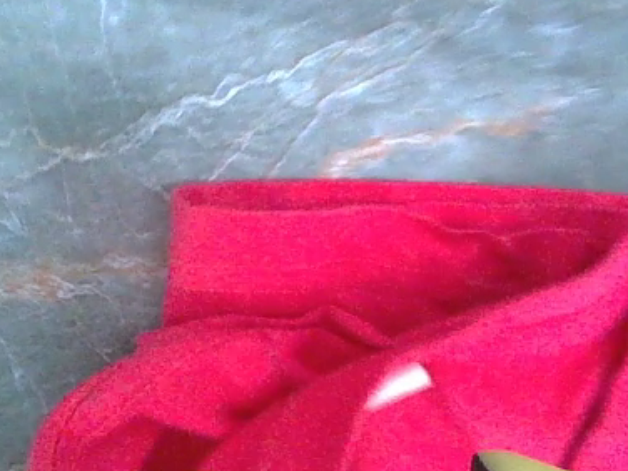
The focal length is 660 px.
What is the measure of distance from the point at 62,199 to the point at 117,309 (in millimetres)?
31

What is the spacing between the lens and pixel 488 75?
18.9 cm

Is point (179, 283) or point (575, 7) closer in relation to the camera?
point (179, 283)

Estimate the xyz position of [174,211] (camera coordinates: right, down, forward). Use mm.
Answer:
(-35, -6, 168)

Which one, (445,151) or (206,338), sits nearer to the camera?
(206,338)

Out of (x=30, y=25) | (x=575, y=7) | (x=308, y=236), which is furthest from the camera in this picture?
(x=575, y=7)

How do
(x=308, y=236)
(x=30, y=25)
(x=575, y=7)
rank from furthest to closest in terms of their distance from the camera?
(x=575, y=7) → (x=308, y=236) → (x=30, y=25)

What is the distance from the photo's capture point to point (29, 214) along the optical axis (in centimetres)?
15.8

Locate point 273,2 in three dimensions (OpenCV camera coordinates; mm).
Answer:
(-10, -59, 167)

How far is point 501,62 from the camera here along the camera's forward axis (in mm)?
190

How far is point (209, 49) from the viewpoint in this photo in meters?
0.165

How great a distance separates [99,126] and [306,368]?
0.078m

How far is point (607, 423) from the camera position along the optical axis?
0.564ft

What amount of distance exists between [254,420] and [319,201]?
59 millimetres

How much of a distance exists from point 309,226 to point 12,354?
0.080m

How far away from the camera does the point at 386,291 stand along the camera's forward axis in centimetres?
17.8

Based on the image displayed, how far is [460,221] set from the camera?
7.27 inches

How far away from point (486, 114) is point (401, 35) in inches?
1.38

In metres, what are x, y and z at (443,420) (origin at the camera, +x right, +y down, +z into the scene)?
(0.035, 0.049, 0.173)

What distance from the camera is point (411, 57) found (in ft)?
0.594

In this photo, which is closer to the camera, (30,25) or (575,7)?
(30,25)

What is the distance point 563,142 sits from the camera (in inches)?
7.91
